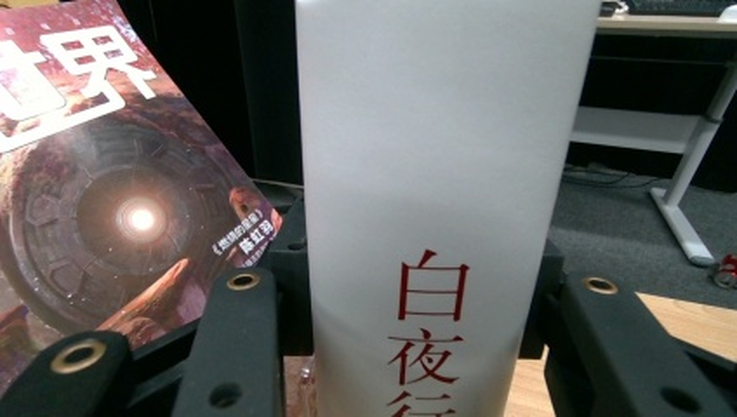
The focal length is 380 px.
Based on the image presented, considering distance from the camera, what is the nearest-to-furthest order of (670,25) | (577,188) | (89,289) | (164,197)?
(89,289) < (164,197) < (670,25) < (577,188)

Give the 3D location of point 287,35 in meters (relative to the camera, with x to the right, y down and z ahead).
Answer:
(-0.261, -0.575, 1.242)

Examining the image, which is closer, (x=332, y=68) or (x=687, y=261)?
(x=332, y=68)

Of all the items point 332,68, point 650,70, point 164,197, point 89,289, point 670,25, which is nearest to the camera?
point 332,68

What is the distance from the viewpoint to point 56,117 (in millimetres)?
158

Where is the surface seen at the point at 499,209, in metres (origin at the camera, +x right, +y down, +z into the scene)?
(0.022, 0.000, 0.062)

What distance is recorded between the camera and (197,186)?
197 millimetres

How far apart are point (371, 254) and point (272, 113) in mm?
1400

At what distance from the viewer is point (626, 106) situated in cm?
147.1

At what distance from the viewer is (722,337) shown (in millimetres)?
289

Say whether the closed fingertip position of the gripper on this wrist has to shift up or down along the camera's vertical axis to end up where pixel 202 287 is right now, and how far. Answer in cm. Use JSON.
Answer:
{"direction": "down", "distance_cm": 3.0}

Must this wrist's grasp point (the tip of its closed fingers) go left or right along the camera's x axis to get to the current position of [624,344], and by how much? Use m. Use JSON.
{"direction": "right", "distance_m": 0.031}

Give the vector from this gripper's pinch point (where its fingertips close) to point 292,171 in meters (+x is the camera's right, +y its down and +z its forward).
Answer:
(-0.307, -0.163, 1.413)

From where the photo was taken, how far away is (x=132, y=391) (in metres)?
0.061

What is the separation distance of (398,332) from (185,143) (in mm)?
173

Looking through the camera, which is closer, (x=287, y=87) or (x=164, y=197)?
(x=164, y=197)

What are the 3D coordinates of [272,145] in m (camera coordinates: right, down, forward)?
(-0.364, -0.248, 1.450)

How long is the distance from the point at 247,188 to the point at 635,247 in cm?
155.1

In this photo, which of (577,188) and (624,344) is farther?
(577,188)

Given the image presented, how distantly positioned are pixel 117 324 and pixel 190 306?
3.1cm

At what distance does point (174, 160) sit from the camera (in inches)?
7.51

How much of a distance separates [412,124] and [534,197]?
2.4cm

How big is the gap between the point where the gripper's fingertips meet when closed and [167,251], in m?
0.123

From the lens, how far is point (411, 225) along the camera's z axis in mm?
62

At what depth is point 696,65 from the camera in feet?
4.364

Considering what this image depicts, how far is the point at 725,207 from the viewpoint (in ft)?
5.131
